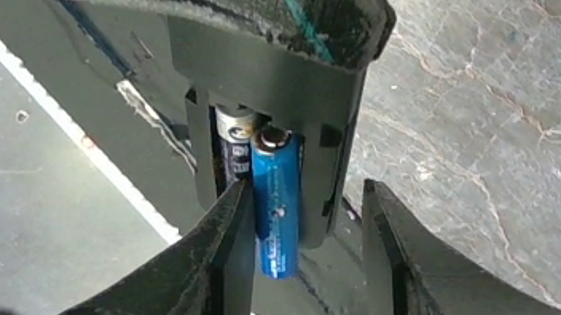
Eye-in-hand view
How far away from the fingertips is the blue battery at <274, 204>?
about 0.4 inches
